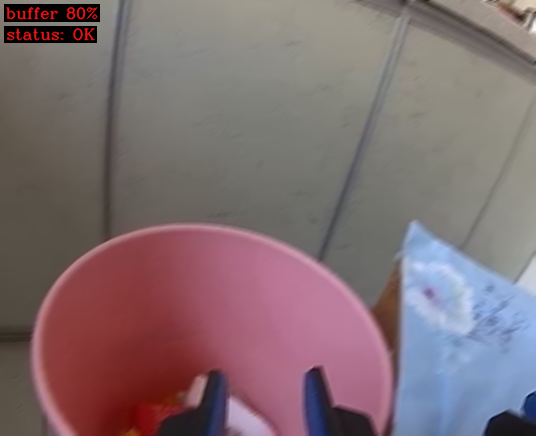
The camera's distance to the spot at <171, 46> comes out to 19.2 in.
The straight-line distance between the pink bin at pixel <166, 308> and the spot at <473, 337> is 10.5 in.
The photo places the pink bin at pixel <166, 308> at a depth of 13.4 in.
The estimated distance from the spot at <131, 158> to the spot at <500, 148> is 28.5 in.
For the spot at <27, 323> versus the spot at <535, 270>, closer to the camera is the spot at <27, 323>.
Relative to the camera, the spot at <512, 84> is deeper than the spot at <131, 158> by 4.5 in.
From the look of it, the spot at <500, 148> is 30.0 in from the camera.
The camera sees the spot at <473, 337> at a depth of 11.8 in.
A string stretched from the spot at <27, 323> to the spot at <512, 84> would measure 41.3 in.
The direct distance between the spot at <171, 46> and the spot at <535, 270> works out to 46.3 in.
